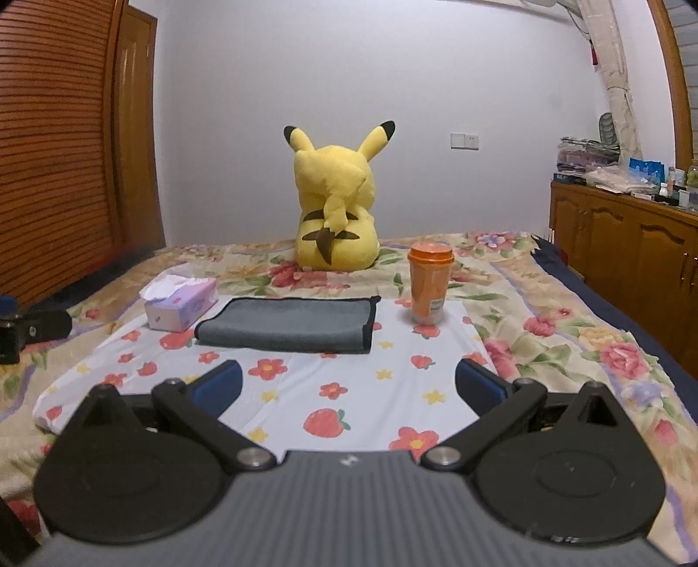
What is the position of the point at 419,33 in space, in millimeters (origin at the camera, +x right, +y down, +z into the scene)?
(398, -1495, 1447)

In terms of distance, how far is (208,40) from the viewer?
1491mm

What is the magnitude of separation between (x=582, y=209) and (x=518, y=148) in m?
0.55

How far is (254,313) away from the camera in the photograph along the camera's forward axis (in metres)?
0.60

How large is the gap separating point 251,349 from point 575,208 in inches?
70.45

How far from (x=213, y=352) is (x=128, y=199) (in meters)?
1.70

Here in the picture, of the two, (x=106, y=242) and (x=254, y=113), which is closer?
(x=106, y=242)

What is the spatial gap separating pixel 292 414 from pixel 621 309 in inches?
58.43

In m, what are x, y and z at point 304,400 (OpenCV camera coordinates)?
(-0.059, 0.144, 0.388)

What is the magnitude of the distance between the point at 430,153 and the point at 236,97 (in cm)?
123.4

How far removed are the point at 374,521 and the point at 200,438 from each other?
4.4cm

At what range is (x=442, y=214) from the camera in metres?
1.85

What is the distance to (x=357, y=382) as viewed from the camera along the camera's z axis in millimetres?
422

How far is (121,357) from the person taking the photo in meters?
0.45

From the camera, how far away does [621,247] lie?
1.07m

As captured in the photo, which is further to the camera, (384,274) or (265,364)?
(384,274)

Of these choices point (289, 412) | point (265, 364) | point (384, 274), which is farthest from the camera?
point (384, 274)

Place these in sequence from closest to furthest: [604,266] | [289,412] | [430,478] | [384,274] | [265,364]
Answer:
[430,478] → [289,412] → [265,364] → [384,274] → [604,266]

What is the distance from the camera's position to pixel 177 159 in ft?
5.92

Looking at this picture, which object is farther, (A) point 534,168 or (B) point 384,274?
(A) point 534,168

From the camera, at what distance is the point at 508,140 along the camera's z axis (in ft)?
5.36

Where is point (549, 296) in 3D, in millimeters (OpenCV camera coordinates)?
(486, 26, 688)

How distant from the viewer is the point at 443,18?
54.66 inches
